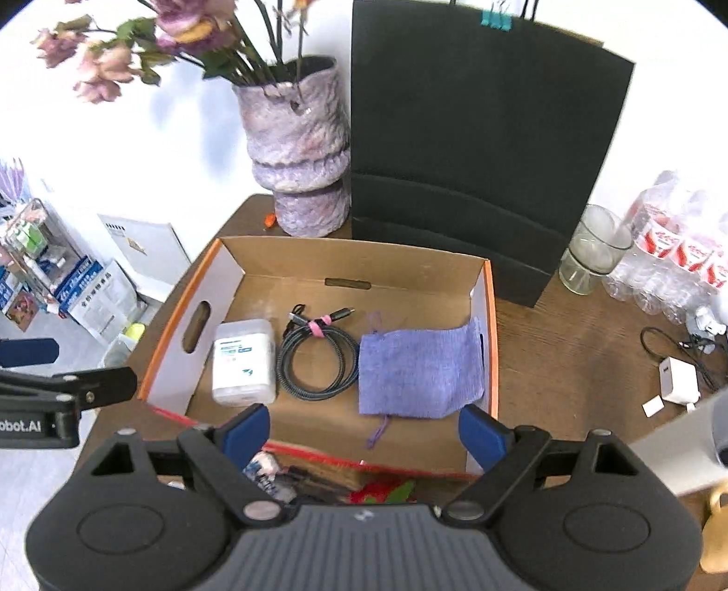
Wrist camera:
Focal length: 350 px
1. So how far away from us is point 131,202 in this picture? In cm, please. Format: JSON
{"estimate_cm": 78.7}
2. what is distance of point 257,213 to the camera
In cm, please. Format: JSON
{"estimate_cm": 53.8}
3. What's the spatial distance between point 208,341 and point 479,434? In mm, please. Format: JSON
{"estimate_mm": 345}
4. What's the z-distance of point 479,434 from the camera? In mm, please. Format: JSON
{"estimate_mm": 111}
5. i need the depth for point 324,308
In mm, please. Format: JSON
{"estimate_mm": 411}
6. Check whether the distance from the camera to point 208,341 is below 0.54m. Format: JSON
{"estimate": true}
